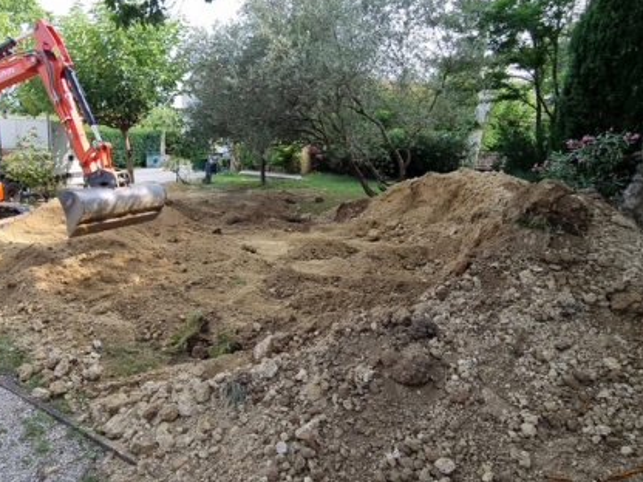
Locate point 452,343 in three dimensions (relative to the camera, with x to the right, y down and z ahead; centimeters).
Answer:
(77, 62, 301)

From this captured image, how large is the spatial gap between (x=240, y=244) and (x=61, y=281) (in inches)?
105

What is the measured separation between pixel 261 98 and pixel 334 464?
31.5 feet

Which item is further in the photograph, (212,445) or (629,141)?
(629,141)

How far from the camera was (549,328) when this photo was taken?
315cm

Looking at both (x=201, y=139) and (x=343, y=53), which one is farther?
(x=201, y=139)

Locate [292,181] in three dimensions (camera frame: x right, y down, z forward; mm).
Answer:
(-1093, -2158, 17015)

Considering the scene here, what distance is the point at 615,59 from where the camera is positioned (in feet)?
24.0

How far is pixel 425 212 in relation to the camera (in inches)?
313

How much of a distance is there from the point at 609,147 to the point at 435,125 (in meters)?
4.96

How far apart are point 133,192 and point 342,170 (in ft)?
47.7

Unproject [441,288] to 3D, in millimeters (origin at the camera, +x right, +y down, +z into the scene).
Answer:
(848, 336, 3590)

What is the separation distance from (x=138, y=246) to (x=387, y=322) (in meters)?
4.36

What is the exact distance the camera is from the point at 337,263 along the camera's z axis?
19.9 feet

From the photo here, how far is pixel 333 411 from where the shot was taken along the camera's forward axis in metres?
2.62

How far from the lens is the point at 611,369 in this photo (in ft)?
9.37

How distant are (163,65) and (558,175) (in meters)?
11.1

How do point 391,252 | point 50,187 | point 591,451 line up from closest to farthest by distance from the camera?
point 591,451
point 391,252
point 50,187

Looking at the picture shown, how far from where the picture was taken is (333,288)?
4890mm

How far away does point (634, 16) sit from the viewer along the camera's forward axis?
7019 mm

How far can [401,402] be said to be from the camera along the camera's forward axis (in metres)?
2.67

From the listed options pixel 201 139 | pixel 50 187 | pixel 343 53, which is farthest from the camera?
pixel 201 139

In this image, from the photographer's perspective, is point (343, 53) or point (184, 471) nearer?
point (184, 471)
